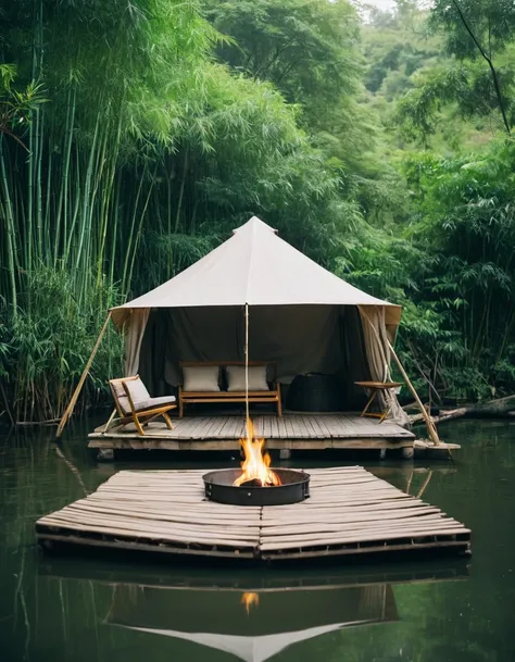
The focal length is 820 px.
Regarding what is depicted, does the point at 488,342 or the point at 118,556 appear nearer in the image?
the point at 118,556

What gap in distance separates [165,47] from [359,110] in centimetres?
735

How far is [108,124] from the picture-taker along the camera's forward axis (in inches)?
326

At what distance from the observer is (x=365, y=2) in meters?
14.5

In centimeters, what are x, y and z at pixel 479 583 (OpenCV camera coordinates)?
(94, 106, 345)

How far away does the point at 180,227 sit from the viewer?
10.3 m

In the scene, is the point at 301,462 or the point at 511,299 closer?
the point at 301,462

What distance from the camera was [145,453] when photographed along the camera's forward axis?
685 cm

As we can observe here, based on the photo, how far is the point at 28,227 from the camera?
7957 millimetres

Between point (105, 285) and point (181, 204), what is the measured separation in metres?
1.90

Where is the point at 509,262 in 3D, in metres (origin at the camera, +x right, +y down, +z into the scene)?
(3.40, -0.93, 11.05)

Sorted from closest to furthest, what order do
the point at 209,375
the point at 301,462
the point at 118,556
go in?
the point at 118,556, the point at 301,462, the point at 209,375

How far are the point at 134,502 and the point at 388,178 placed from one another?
34.0 feet

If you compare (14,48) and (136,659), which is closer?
(136,659)

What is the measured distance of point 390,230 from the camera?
42.5 ft

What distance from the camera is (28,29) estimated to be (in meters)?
7.29

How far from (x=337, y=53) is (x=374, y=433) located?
30.3ft

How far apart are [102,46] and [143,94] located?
951mm

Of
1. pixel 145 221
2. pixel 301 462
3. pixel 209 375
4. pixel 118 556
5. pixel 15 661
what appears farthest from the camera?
pixel 145 221

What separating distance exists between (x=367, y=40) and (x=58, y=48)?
21158 mm

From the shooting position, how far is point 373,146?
14336mm

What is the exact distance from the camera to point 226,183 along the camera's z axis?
33.7 ft

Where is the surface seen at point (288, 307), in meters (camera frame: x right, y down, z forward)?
(0.34, -0.26, 9.00)
